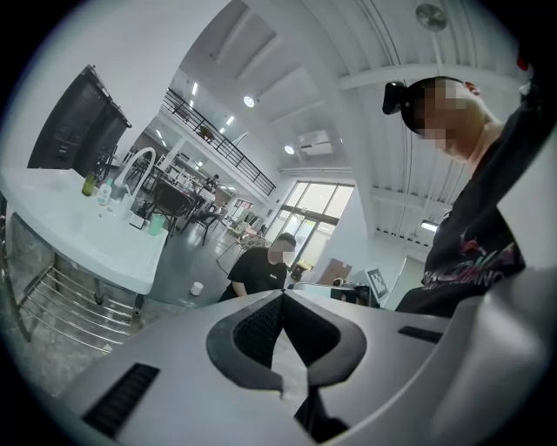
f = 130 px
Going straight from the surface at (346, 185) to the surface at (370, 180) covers 3.12 m.
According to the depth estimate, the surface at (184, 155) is 4.39 m from the camera.
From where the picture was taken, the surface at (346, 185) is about 4.82 m away.
